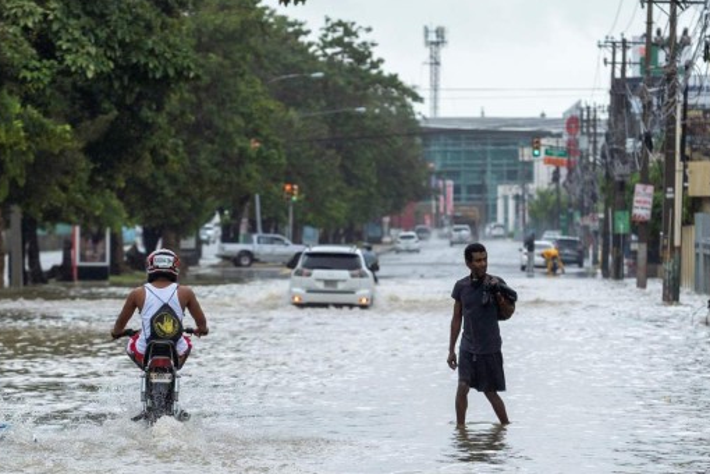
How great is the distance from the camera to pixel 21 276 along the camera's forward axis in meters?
63.4

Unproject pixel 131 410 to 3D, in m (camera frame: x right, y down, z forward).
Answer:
(-2.04, 1.58, 18.60)

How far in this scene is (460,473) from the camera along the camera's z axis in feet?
48.3

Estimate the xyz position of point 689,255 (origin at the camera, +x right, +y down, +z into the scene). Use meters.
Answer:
(11.42, 0.64, 69.45)

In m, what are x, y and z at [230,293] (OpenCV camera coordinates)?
(-3.67, 1.66, 60.06)

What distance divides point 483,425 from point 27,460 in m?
4.94

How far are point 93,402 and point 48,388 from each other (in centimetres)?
220

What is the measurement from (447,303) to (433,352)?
21351 mm

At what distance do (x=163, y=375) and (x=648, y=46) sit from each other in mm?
54879

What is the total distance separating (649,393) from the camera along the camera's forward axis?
891 inches

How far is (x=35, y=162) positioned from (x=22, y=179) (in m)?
5.44

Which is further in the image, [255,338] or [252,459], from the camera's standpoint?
[255,338]

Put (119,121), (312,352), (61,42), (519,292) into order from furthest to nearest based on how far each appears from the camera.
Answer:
1. (519,292)
2. (119,121)
3. (61,42)
4. (312,352)

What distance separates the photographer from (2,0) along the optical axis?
3481cm

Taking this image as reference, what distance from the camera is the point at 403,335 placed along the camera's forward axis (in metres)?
36.1

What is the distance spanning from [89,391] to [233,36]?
5456 centimetres

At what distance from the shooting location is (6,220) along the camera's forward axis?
6054cm

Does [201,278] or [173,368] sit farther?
[201,278]

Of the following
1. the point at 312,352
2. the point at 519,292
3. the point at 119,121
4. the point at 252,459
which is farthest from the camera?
the point at 519,292

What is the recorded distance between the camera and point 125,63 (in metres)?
38.4

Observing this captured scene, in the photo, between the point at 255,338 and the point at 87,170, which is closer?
the point at 255,338

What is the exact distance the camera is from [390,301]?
2084 inches

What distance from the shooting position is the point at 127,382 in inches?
947
